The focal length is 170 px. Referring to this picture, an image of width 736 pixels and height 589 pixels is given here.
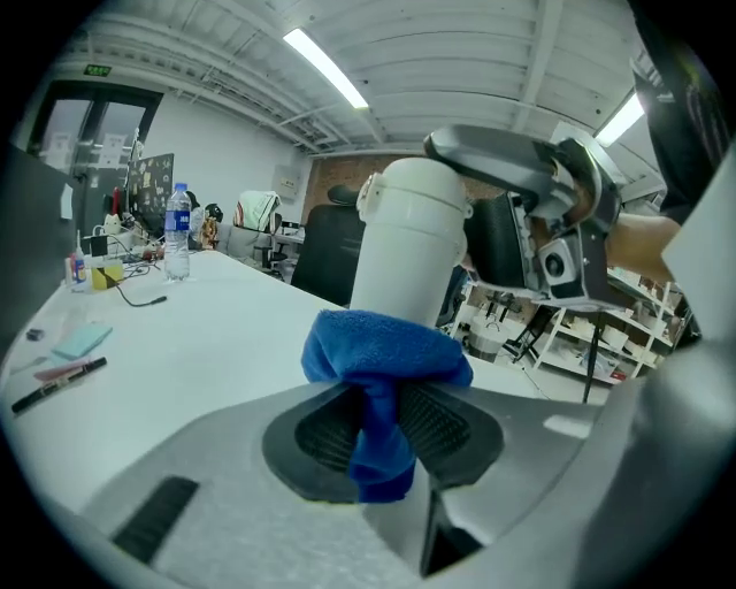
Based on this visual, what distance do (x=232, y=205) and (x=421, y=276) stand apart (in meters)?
3.38

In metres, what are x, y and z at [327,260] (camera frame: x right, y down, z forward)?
(-0.222, -0.150, 0.827)

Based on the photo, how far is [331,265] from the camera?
816 millimetres

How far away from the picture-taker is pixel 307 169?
3.08 meters

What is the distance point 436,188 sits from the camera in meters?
0.08

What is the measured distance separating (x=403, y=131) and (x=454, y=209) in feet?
10.98

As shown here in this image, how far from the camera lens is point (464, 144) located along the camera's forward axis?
0.07 metres

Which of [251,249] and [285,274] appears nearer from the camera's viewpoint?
[251,249]

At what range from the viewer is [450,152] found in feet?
0.24

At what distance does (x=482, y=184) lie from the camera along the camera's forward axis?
205.7 centimetres

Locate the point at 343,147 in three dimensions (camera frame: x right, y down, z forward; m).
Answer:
(-0.553, -2.696, 2.706)

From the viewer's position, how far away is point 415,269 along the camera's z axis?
91 millimetres

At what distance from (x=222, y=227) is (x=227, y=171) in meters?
1.68

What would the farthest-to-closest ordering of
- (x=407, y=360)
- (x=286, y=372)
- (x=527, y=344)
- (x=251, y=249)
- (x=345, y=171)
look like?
(x=345, y=171)
(x=527, y=344)
(x=251, y=249)
(x=286, y=372)
(x=407, y=360)

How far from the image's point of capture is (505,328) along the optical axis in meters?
1.58

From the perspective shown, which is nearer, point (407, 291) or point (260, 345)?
point (407, 291)

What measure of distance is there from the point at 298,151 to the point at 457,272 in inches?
146.17
